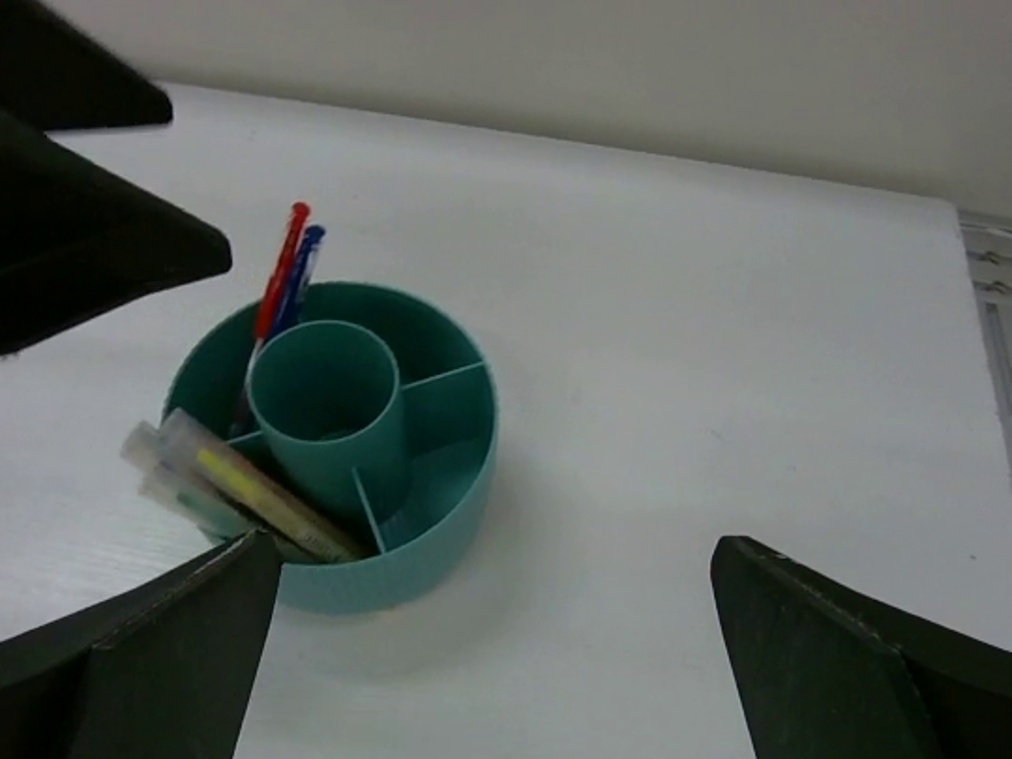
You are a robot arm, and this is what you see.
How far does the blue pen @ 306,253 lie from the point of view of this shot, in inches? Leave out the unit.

13

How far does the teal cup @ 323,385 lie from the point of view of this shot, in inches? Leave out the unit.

14

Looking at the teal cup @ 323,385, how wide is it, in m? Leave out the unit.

0.06

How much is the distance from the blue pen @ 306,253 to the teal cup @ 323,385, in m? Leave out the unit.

0.06

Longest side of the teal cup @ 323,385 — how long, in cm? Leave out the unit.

9

